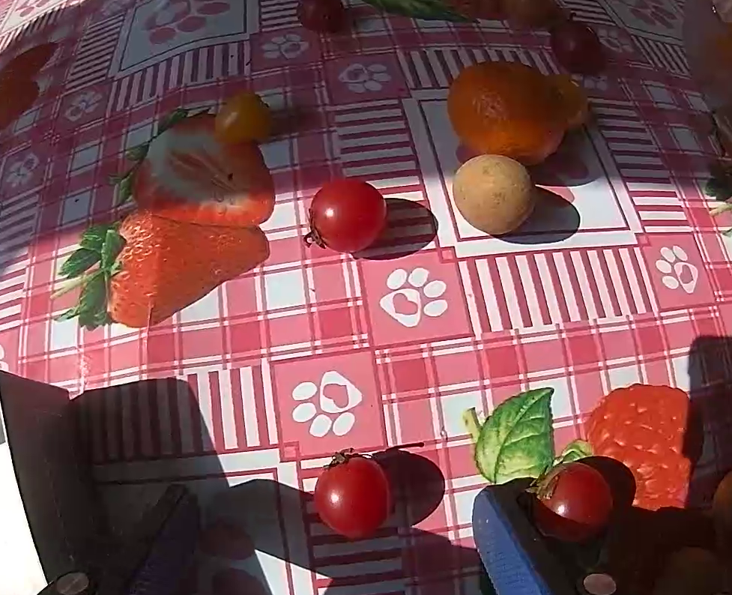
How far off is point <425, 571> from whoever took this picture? 10.8 cm
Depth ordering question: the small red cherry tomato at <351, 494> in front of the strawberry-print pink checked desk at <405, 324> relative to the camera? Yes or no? Yes
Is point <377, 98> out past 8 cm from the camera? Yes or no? Yes
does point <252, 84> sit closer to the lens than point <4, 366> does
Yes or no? No
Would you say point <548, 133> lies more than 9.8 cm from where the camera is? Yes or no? Yes
